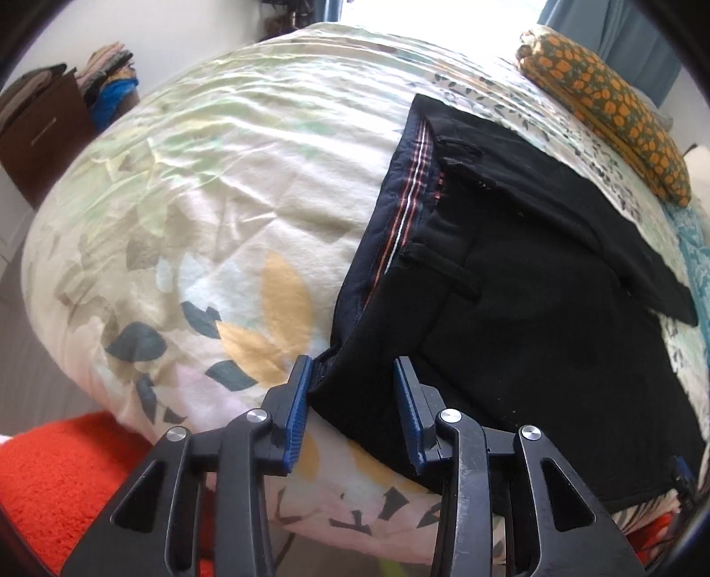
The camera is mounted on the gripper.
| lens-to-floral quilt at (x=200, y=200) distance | 16.5 cm |
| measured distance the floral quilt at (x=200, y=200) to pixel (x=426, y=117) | 23.4 cm |
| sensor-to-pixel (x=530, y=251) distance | 16.1 cm |
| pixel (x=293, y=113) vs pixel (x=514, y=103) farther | pixel (x=514, y=103) |
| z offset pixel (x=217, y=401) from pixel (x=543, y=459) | 5.9 cm |
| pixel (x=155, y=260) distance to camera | 14.0 cm |
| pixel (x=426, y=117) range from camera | 23.9 cm |
